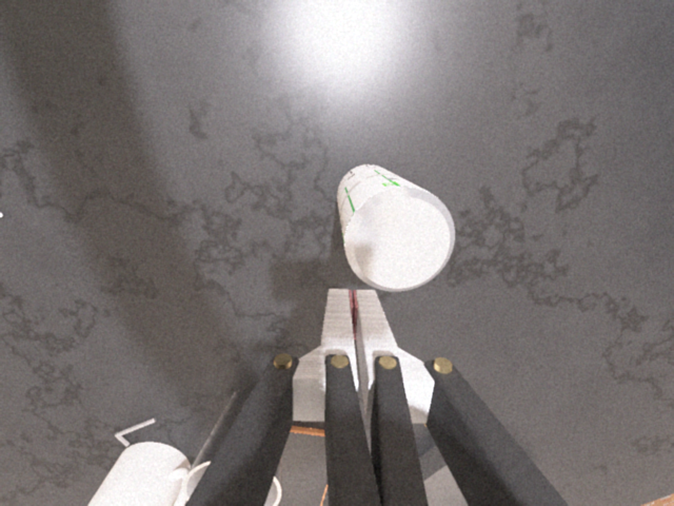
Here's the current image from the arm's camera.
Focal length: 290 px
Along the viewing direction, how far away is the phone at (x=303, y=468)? 0.378 meters.
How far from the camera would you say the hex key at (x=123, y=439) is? 0.358 meters.
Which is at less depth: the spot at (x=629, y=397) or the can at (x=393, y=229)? The can at (x=393, y=229).
